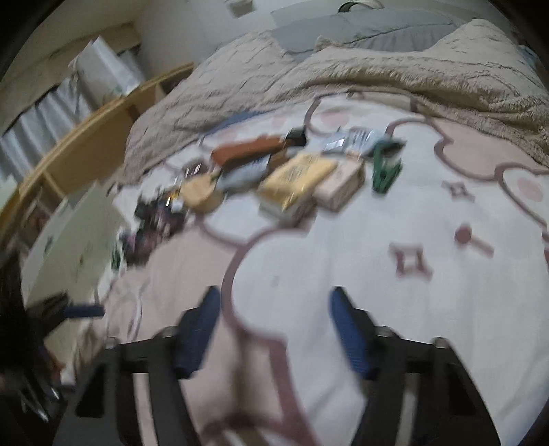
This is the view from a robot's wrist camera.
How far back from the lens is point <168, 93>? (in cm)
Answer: about 84.4 cm
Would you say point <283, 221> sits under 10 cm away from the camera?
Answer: no
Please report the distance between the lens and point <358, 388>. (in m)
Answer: about 0.086 m
